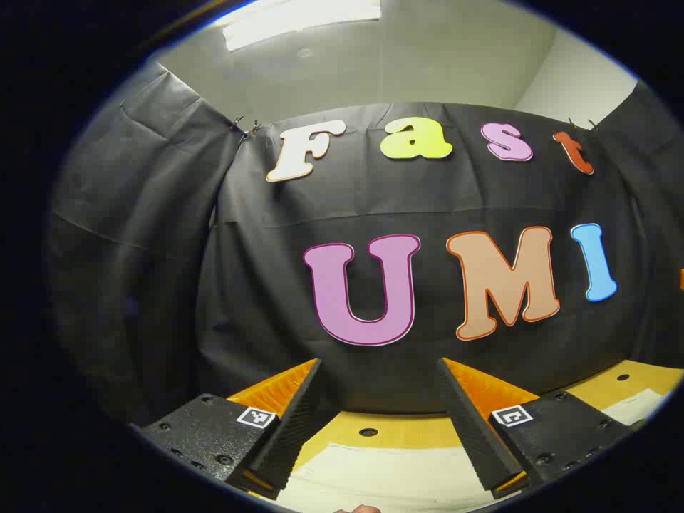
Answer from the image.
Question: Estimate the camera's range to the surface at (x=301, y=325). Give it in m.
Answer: 0.612

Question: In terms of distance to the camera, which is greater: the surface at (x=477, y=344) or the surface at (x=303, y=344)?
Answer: surface at (x=303, y=344)

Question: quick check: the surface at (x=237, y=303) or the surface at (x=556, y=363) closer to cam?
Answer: surface at (x=556, y=363)

